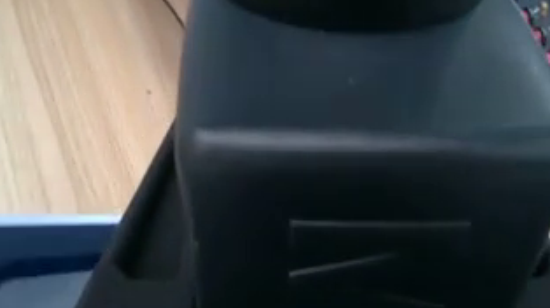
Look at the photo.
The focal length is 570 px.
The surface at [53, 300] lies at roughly 11.6 centimetres from the camera.
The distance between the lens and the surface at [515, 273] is 6.1 centimetres.
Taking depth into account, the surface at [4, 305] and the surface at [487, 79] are 9.3 centimetres apart.
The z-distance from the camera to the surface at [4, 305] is 10.6 centimetres.
